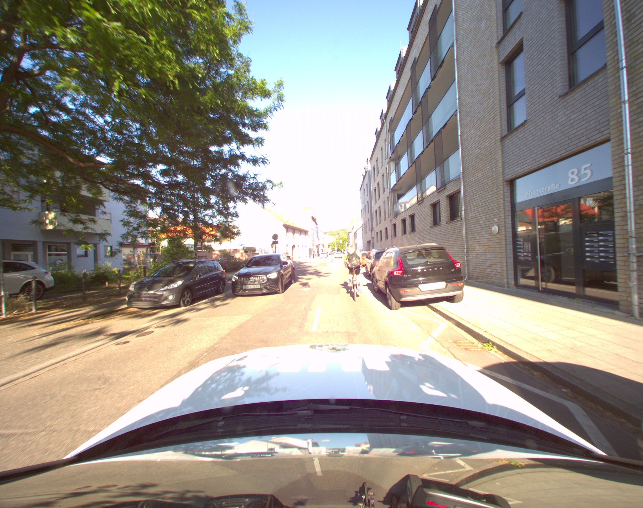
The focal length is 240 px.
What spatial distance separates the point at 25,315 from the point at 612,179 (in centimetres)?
1437

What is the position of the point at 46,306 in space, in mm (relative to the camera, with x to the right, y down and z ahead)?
(-9185, 1741, 7899)

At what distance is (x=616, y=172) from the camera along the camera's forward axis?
174 inches

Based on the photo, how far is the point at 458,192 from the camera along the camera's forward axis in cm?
1062

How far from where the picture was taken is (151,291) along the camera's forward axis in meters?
7.18

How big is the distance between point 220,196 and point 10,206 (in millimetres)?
8502

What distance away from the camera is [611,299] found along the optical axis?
15.7ft

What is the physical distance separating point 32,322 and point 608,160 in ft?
43.6

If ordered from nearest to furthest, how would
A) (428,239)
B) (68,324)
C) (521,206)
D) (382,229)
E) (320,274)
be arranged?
(68,324)
(521,206)
(428,239)
(320,274)
(382,229)

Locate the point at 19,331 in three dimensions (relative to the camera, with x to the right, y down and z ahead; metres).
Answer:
(-6.76, 1.72, 5.30)

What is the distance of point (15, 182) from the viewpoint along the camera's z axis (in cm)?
984

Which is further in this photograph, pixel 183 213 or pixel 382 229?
pixel 382 229

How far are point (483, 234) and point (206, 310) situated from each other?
31.4ft

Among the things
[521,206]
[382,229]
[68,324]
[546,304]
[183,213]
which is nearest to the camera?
[546,304]

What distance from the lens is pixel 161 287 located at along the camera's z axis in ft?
24.0

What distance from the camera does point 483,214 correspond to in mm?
8523

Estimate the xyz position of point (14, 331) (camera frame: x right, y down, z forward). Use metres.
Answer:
(-7.06, 1.76, 5.46)

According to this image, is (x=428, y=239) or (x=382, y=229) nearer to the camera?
(x=428, y=239)

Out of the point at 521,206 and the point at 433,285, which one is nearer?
the point at 433,285

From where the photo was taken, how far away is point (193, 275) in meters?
8.58

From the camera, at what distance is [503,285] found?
7.66 metres

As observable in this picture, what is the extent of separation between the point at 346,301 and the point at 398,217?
14.8 metres

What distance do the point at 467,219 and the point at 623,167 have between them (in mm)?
5281
